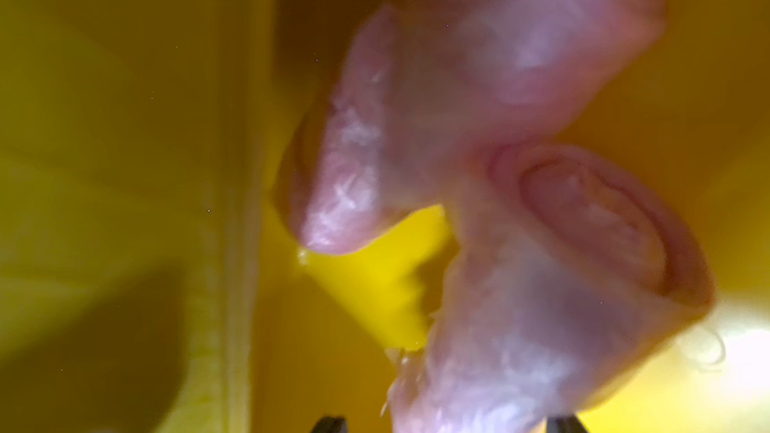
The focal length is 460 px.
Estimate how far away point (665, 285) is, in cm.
8.2
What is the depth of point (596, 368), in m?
0.077
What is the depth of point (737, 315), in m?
0.094
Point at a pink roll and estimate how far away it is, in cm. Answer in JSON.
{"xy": [577, 278], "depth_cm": 7.4}
